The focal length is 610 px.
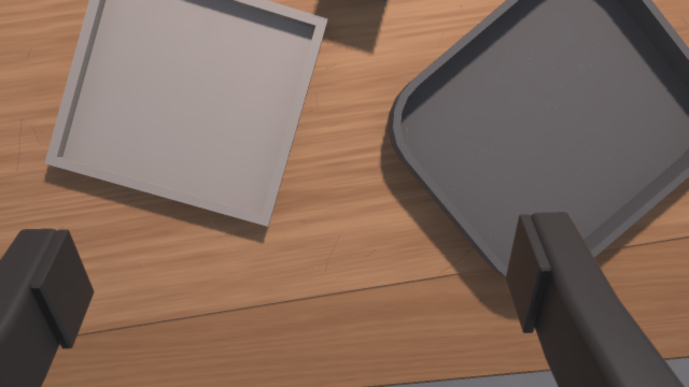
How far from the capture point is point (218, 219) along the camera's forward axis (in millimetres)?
325

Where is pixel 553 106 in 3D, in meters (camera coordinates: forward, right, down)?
(0.329, 0.114, -0.047)

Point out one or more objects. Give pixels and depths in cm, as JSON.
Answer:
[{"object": "tray", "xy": [188, 99], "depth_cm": 31.8}]

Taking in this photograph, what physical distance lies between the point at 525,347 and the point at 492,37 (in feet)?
0.567

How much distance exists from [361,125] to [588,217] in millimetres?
135

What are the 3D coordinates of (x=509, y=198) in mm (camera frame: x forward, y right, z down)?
(331, 90, 3)

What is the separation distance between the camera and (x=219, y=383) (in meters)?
0.331

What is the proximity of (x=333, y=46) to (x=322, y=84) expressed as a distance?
0.021 m

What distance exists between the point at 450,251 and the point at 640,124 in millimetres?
125

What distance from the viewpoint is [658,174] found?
33.5cm

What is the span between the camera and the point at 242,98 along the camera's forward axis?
319 mm

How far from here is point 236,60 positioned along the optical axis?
318 mm

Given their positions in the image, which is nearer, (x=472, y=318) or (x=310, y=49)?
(x=310, y=49)

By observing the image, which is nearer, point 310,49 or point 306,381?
point 310,49

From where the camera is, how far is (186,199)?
313 millimetres

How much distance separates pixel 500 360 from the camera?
0.339 metres

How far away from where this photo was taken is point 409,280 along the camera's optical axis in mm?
333
